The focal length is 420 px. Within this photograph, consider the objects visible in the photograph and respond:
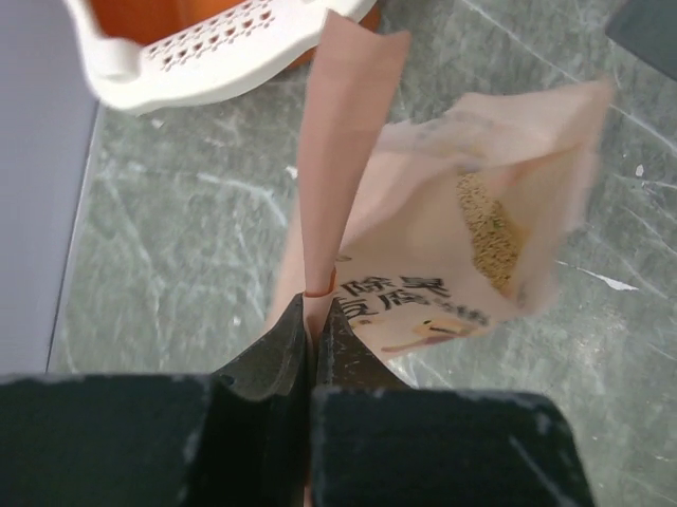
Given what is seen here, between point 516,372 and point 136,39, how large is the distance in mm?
459

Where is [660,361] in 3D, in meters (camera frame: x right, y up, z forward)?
(0.247, -0.081, 0.312)

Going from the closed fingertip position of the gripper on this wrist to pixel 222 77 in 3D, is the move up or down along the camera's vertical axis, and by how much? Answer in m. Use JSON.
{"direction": "up", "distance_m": 0.156}

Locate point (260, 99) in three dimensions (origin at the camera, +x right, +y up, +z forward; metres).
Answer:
(-0.080, 0.164, 0.433)

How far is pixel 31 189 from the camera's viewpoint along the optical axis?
513 mm

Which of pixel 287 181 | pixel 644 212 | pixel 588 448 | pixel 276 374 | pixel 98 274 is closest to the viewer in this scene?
pixel 276 374

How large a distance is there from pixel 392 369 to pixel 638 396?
197 mm

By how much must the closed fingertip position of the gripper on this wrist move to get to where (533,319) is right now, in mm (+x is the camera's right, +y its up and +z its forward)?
(170, -35, 195)

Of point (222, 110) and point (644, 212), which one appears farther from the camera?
point (222, 110)

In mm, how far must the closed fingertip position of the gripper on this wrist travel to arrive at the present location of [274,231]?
297

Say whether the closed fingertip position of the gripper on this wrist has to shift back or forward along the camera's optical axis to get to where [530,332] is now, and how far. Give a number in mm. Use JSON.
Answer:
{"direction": "forward", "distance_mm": 197}

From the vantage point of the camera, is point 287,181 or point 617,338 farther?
point 287,181

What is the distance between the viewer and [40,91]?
19.00 inches

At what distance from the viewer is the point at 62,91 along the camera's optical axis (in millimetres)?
504

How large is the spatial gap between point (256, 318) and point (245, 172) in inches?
6.24

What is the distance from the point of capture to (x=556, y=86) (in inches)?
12.89

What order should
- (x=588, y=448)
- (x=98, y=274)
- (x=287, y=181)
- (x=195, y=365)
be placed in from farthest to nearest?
(x=98, y=274) → (x=195, y=365) → (x=287, y=181) → (x=588, y=448)

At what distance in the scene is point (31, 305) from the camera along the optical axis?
56.7cm

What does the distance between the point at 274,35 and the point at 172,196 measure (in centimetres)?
25.7

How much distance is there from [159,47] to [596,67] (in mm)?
352

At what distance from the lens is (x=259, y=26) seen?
30.3 centimetres

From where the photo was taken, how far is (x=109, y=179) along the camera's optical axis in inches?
20.73

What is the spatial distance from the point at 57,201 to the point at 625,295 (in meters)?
0.65

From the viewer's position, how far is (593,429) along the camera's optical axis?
333 mm

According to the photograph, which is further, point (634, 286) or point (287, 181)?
point (287, 181)

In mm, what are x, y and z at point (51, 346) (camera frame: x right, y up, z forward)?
(-421, -134, 603)

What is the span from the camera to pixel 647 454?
32.0cm
